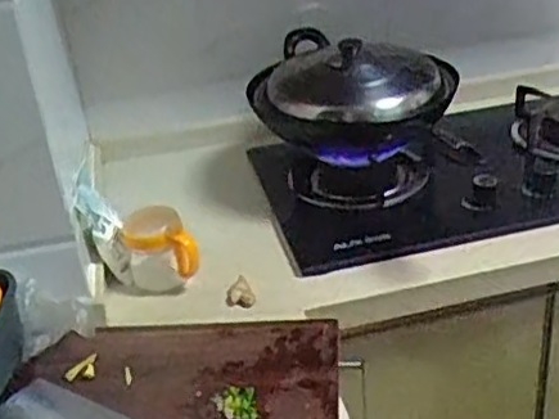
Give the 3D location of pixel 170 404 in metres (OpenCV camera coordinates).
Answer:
(-0.118, 0.210, 0.821)

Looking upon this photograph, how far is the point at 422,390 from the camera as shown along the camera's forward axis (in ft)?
4.95

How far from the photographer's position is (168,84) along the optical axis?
153.5 centimetres

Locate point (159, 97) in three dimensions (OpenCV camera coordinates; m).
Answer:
(-0.246, -0.232, 1.570)

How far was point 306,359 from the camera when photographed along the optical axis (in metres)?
0.86

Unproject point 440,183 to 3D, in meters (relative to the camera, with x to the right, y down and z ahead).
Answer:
(0.251, -0.041, 1.173)

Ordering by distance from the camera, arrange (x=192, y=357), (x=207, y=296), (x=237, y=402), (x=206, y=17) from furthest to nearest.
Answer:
(x=206, y=17), (x=207, y=296), (x=192, y=357), (x=237, y=402)

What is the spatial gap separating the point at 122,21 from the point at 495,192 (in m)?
0.78

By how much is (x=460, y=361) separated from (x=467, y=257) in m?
0.48

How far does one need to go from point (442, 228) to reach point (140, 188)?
0.54 m

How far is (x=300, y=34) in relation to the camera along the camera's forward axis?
1316 millimetres

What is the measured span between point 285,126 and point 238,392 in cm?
51.1

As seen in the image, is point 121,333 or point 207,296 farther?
point 207,296

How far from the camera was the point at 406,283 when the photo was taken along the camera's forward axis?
1.02 m

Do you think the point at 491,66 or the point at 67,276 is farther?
the point at 491,66

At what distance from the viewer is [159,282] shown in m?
1.05

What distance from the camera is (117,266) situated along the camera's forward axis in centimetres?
106.6

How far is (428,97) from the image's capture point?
1.19 meters

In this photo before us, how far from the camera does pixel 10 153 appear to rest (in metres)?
0.90

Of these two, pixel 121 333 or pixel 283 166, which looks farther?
pixel 283 166

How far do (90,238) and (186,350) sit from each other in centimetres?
24.5

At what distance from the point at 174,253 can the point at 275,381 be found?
0.886 ft

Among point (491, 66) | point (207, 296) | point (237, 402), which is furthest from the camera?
point (491, 66)
